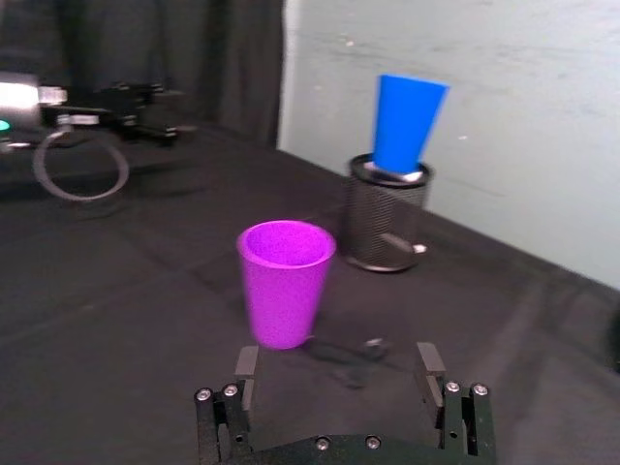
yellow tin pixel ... not in view
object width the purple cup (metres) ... 0.055
